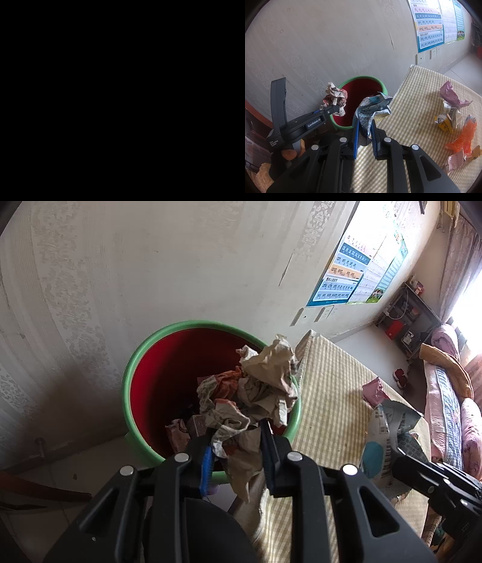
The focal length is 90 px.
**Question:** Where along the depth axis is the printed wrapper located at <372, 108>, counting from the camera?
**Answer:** 12.1 centimetres

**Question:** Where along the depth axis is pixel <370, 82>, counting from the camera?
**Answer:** 38.3 centimetres

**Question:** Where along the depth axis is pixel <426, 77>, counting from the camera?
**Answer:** 29.4 centimetres

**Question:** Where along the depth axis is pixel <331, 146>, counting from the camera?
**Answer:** 6.6 centimetres

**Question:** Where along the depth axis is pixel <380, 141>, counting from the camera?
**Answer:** 7.6 centimetres

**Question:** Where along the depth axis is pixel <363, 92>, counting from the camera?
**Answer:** 45.0 centimetres

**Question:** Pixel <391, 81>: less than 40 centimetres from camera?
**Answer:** No

